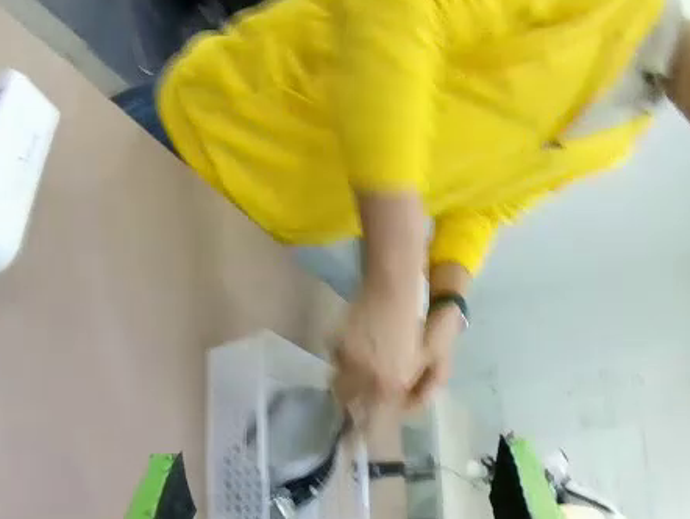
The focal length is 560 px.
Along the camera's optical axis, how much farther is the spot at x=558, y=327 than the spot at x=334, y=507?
Around 292.1 cm, I think.
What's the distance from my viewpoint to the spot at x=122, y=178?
Roughly 51.8 cm from the viewpoint.
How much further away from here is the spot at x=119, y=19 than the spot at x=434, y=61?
Around 134.7 cm, I think.
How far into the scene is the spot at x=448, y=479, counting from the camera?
201.8 cm or so.
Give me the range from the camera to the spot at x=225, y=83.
Depth: 66.4 cm.
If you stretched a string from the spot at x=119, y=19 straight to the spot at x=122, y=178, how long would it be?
Just about 171.3 cm.
